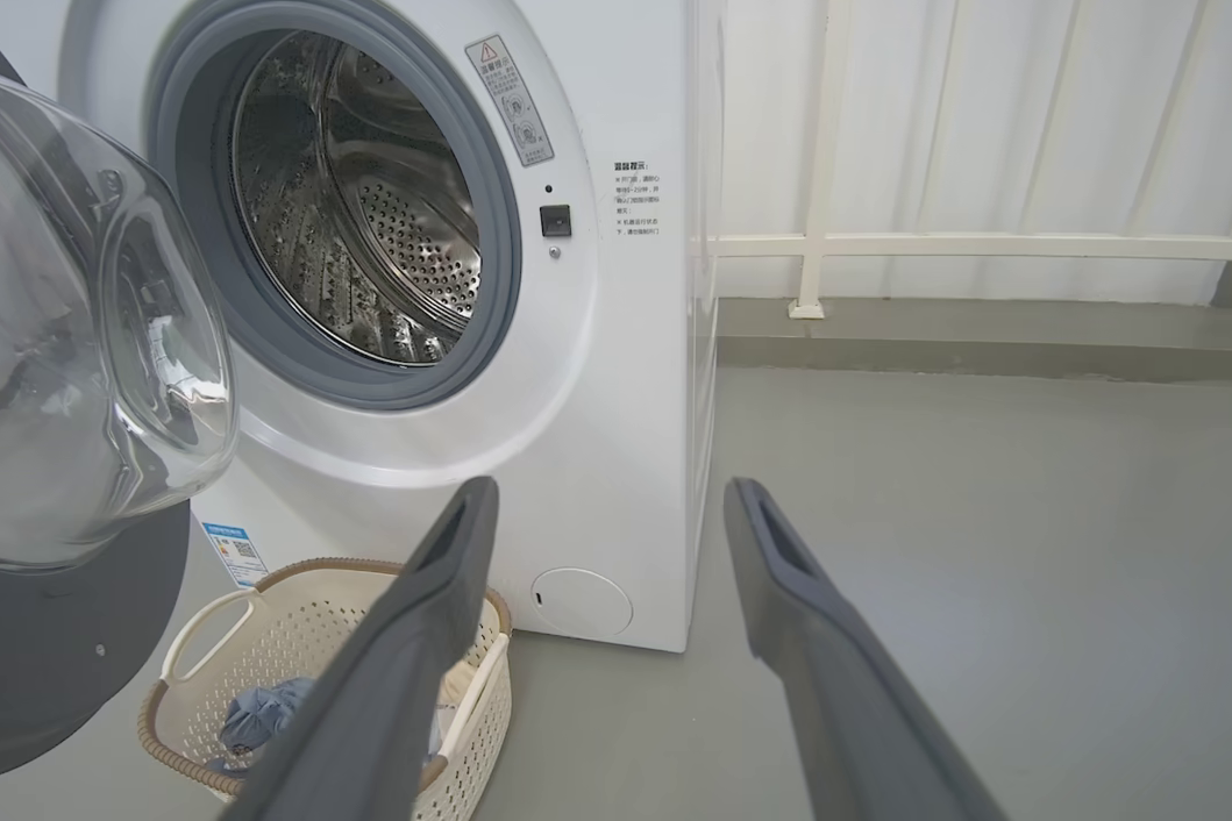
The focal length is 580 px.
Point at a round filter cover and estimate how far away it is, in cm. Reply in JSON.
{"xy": [581, 600], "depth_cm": 56.8}
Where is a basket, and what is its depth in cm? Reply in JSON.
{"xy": [208, 618], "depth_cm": 51.0}
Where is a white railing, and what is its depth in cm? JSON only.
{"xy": [1011, 244], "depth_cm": 101.7}
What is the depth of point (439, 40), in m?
0.357
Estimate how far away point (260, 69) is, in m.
0.472
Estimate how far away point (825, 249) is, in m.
1.109
